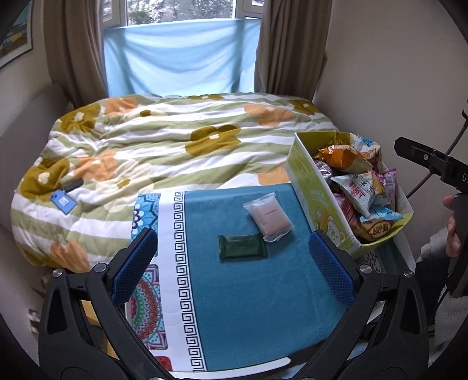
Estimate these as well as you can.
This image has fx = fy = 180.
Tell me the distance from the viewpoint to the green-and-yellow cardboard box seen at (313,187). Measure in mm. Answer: 343 mm.
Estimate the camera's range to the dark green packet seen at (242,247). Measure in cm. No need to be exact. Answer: 34 cm.
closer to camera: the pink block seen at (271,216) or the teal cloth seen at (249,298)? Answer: The teal cloth.
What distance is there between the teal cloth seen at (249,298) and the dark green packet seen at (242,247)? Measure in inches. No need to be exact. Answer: 4 in.
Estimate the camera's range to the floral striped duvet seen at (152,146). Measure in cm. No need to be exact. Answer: 79 cm.
